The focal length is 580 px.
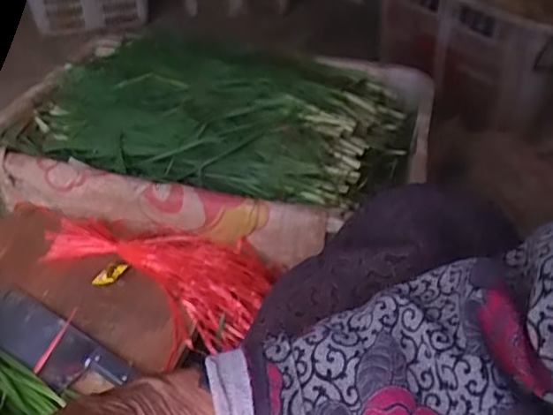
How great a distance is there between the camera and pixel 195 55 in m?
1.023

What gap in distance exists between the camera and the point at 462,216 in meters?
0.545

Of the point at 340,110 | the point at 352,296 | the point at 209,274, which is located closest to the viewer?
the point at 352,296

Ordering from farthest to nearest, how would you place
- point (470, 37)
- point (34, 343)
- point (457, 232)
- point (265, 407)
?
point (470, 37)
point (34, 343)
point (457, 232)
point (265, 407)

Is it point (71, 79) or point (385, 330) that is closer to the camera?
point (385, 330)

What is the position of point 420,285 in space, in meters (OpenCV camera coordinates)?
(0.096, 0.052, 0.388)

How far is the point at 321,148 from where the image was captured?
851mm

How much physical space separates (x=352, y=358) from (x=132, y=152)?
0.625 metres

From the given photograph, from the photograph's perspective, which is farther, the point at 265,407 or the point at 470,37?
the point at 470,37

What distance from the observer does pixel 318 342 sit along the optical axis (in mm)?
339

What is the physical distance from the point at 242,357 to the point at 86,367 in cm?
38.4

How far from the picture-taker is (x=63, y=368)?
0.656m

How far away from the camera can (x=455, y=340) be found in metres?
0.332

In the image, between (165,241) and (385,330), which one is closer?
(385,330)

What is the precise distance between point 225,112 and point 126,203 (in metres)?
0.201

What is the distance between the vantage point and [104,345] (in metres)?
0.683

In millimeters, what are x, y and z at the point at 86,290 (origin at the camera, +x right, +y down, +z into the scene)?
(-248, 109, 756)

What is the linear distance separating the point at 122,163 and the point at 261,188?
0.689 feet

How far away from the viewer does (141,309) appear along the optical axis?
736mm

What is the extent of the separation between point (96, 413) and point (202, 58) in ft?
2.667

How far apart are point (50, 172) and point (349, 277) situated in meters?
0.538

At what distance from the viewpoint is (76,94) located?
93.1 cm

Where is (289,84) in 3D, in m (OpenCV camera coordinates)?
(0.022, -0.209, 0.985)
